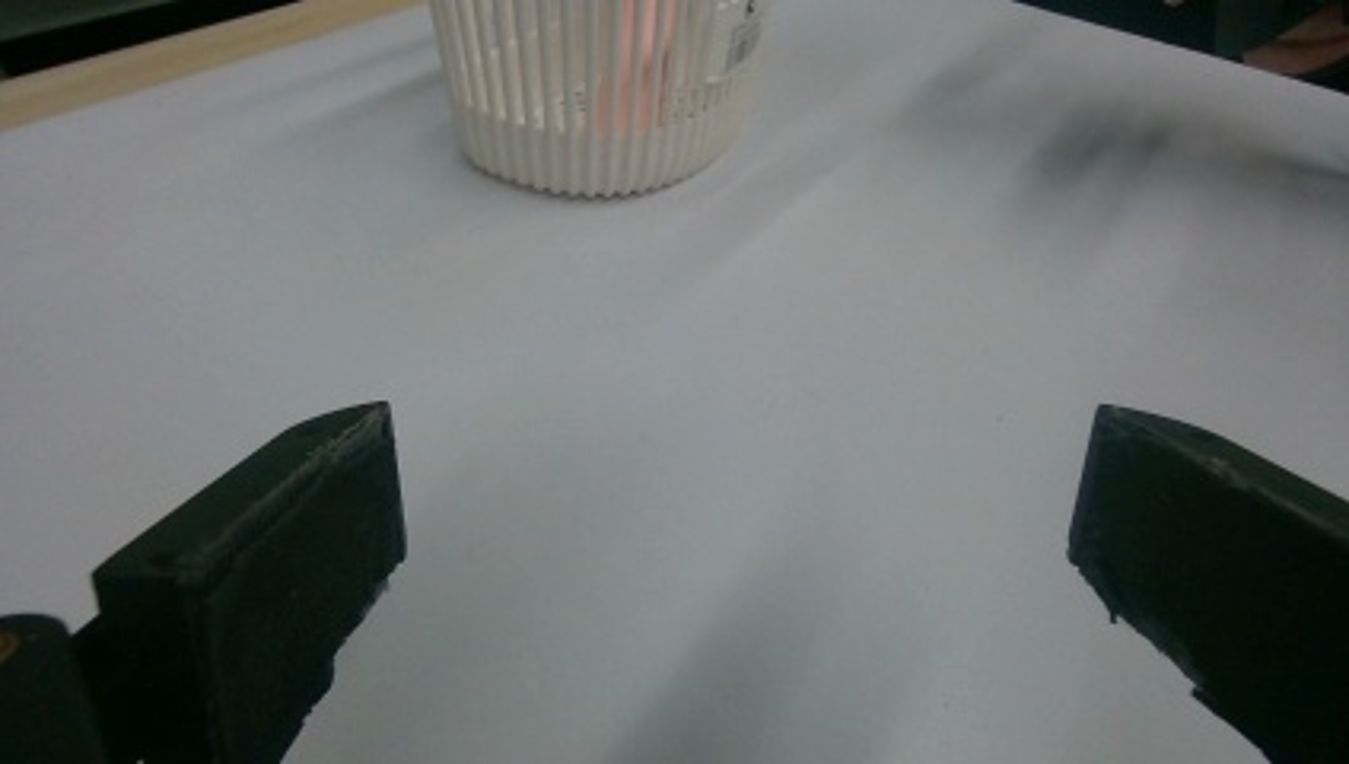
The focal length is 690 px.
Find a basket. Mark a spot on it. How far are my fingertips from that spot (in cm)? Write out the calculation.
Where the fingertips would meet: at (737, 421), depth ≈ 11.2 cm
Basket: at (596, 97), depth ≈ 25.6 cm
Forward = object depth - fingertip depth = 25.6 - 11.2 = 14.4 cm
Right of the fingertips ≈ -3.8 cm
Down from the fingertips ≈ -11.2 cm
Distance = √(forward² + right² + down²) = √(14.4² + (-3.8)² + (-11.2)²) = 18.6 cm
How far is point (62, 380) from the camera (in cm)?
20.6
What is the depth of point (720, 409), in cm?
22.2
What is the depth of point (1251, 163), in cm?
37.6
